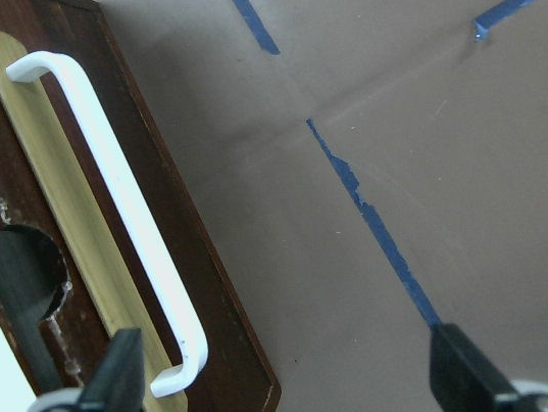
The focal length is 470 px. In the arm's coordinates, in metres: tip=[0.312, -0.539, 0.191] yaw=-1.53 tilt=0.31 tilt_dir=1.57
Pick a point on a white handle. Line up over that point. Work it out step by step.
White handle: at (171, 294)
Where the gripper would land: (345, 224)
Offset right in the image: about -0.056 m
Offset up in the image: about 0.000 m
Image right, in the arm's axes = (cos(yaw), sin(yaw)) = (cos(-1.53), sin(-1.53)) = (0.041, -0.999)
Image up, in the arm's axes = (-sin(yaw), cos(yaw)) = (0.999, 0.041)
Move = offset right * image right + offset up * image up = -0.056 * (0.041, -0.999) + 0.000 * (0.999, 0.041) = (-0.002, 0.056) m
Target = tip + move = (0.312, -0.539) + (-0.002, 0.056) = (0.310, -0.483) m
Length of the move = sqrt((-0.002)^2 + 0.056^2) = 0.056 m
Lined up before the move (within 0.02 m)? 0.056 >= 0.02, so no
